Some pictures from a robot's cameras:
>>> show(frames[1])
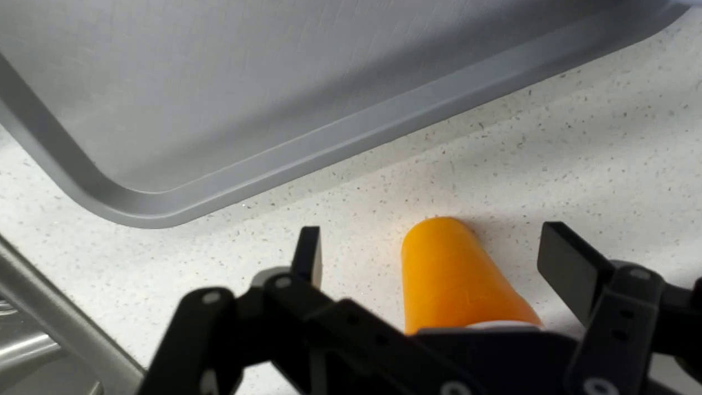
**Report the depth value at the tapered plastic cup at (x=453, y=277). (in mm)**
231 mm.

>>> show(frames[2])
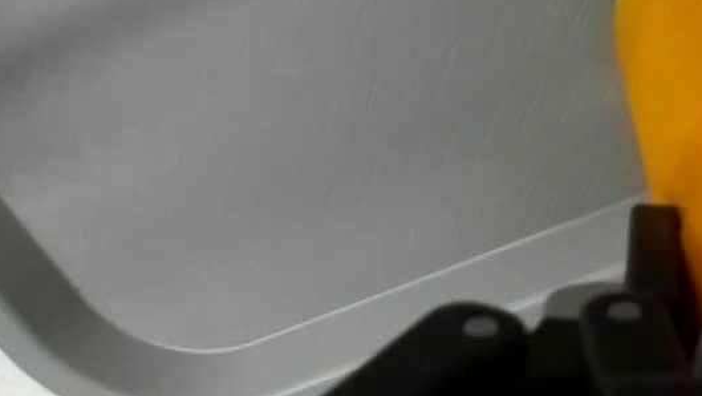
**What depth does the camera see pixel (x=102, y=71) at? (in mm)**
256 mm.

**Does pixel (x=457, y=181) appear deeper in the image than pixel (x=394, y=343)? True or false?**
True.

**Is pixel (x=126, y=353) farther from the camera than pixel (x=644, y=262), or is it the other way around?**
Pixel (x=126, y=353).

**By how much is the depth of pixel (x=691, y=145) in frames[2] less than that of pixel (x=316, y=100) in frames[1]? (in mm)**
101 mm.

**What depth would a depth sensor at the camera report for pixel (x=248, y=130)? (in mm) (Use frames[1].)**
263 mm.

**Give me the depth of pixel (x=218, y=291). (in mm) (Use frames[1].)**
109 mm.

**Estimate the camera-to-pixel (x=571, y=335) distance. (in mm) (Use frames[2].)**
127 mm.

